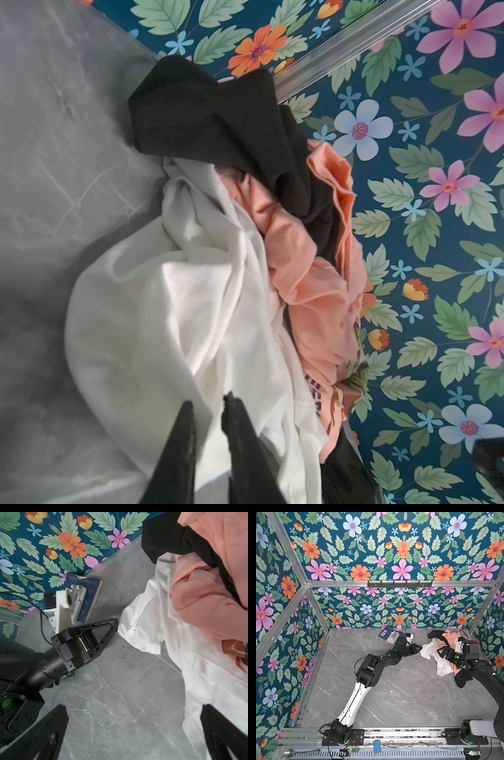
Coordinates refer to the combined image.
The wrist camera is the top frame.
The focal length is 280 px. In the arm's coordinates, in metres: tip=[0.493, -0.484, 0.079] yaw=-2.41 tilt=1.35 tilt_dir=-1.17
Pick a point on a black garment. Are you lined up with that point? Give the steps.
Black garment: pixel (221, 118)
Going straight down, the gripper lands at: (108, 438)
Offset right in the image ≈ -0.023 m, ignoring height (the point only appears right of the landing spot because of the viewpoint)
Offset up in the image ≈ 0.138 m
Image right, in the arm's axes = (cos(yaw), sin(yaw)) = (cos(-2.41), sin(-2.41)) = (-0.744, -0.668)
Image up, in the arm's axes = (-sin(yaw), cos(yaw)) = (0.668, -0.744)
Move = offset right × image right + offset up × image up = -0.023 × (-0.744, -0.668) + 0.138 × (0.668, -0.744) = (0.109, -0.087) m
New position = tip + move = (0.493, -0.484) + (0.109, -0.087) = (0.602, -0.571) m
Length of the move = √(0.109² + (-0.087)²) = 0.139 m
Lined up (within 0.02 m)? 0.139 ≥ 0.02, so no
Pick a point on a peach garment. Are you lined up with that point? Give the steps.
Peach garment: pixel (307, 270)
Going straight down, the gripper lands at: (108, 438)
Offset right in the image ≈ 0.073 m
Offset up in the image ≈ 0.093 m
Image right, in the arm's axes = (cos(yaw), sin(yaw)) = (cos(-2.41), sin(-2.41)) = (-0.744, -0.668)
Image up, in the arm's axes = (-sin(yaw), cos(yaw)) = (0.668, -0.744)
Move = offset right × image right + offset up × image up = 0.073 × (-0.744, -0.668) + 0.093 × (0.668, -0.744) = (0.008, -0.118) m
New position = tip + move = (0.493, -0.484) + (0.008, -0.118) = (0.501, -0.602) m
Length of the move = √(0.008² + (-0.118)²) = 0.118 m
Lined up (within 0.02 m)? 0.118 ≥ 0.02, so no
